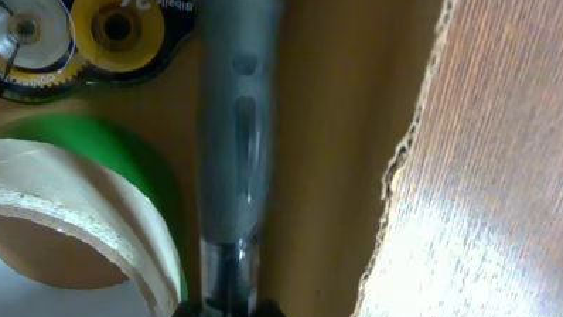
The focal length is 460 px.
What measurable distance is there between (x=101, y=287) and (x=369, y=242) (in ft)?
0.493

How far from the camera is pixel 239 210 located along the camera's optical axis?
0.080m

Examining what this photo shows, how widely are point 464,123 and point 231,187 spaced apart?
144 mm

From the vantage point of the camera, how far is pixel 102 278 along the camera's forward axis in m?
0.191

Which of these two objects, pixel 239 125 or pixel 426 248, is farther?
pixel 426 248

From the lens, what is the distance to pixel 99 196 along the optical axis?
108 millimetres

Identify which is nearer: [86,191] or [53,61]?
[86,191]

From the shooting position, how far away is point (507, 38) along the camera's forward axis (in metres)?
0.181

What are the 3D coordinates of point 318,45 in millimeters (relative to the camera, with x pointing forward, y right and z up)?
(122, 9, 29)

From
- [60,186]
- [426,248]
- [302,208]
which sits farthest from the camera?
[426,248]

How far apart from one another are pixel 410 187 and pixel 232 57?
15.0cm

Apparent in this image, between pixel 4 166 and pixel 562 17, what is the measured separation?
19.5 cm

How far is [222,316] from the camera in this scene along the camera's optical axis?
89 mm

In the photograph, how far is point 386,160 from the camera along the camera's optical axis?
0.078 metres

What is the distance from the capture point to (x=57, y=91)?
150mm

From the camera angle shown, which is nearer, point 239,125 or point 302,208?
point 239,125

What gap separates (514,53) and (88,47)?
157mm

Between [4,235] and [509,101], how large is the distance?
210 mm

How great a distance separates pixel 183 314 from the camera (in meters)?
0.083

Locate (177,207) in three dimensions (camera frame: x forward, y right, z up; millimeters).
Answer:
(173, -40, -19)

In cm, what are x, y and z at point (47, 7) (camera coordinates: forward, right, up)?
(13.7, -7.3, 4.7)

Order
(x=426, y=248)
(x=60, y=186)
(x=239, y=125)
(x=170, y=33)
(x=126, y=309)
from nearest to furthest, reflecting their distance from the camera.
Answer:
(x=239, y=125) < (x=60, y=186) < (x=170, y=33) < (x=126, y=309) < (x=426, y=248)

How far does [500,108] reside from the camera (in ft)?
0.639
